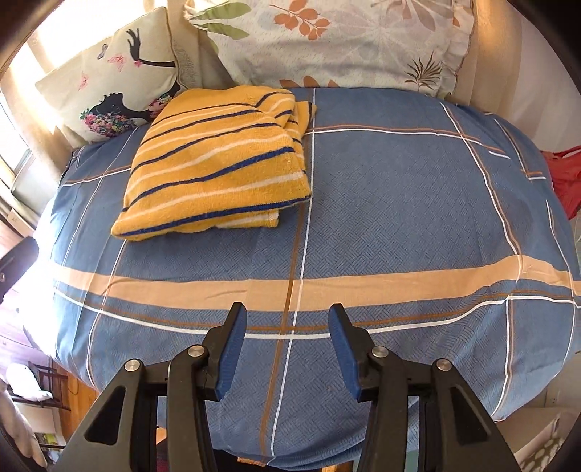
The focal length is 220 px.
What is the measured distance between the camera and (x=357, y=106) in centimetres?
27.1

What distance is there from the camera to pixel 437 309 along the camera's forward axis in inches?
5.56

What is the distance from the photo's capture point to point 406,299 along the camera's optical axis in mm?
150

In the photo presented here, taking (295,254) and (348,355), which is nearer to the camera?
(348,355)

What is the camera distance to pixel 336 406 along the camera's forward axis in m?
0.123

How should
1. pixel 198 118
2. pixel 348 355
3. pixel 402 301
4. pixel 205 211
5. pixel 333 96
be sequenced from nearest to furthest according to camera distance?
pixel 348 355 → pixel 402 301 → pixel 205 211 → pixel 198 118 → pixel 333 96

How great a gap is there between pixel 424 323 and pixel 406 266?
1.91 inches

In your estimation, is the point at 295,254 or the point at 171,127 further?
the point at 171,127

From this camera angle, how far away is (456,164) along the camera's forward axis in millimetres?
198

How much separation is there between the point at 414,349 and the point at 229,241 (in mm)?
176

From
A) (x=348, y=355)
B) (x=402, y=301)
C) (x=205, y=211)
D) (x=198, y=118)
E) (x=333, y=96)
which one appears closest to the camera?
(x=348, y=355)

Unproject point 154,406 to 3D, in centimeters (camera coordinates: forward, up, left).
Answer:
(5.8, -6.0, 5.1)

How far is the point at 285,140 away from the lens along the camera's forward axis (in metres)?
0.161

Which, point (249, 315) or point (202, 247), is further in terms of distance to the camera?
point (202, 247)

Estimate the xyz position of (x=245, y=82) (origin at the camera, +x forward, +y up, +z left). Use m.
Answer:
(0.343, 0.329, 0.081)

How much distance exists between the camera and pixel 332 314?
0.108 meters

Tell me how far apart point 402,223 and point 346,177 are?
72mm

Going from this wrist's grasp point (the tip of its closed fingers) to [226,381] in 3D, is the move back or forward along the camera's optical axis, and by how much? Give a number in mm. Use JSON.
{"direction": "back", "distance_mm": 59}

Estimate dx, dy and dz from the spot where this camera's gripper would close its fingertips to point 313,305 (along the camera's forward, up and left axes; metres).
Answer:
(0.030, -0.005, -0.019)

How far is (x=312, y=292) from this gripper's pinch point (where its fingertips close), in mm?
40

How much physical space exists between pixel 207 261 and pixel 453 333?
0.215 m

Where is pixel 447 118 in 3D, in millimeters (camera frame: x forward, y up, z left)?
(234, 205, -251)

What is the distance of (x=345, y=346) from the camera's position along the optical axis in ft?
0.275

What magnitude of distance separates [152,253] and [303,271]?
154 mm

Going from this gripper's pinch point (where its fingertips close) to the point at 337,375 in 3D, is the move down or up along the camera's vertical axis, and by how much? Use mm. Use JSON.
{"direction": "down", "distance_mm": 50}

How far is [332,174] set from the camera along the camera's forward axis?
0.700 feet

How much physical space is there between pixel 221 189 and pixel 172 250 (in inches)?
3.14
